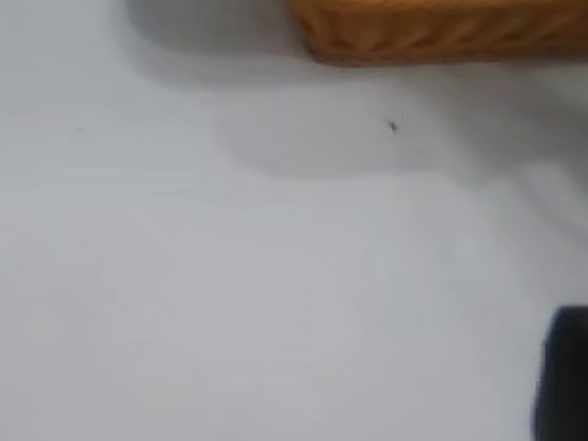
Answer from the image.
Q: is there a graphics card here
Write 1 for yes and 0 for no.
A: 0
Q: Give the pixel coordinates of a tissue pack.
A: Tissue pack not found.
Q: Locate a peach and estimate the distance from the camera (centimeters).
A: Not in frame.
Q: In the actual world, the spot at pixel 431,271 is how far from the spot at pixel 437,391 (centimeters)?
A: Approximately 4.8 cm.
Q: From this vantage point, how far off is the basket at 344,2 (centimeters)?
A: Approximately 36.9 cm.
